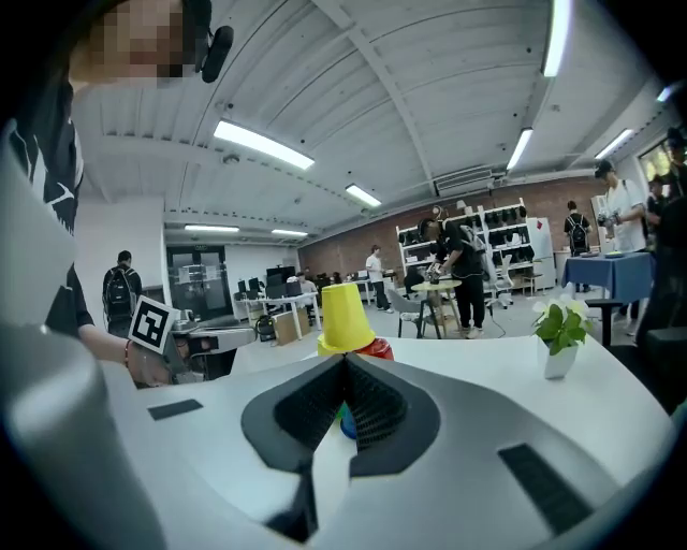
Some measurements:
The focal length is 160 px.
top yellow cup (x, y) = (x=346, y=317)
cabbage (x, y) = not in this picture
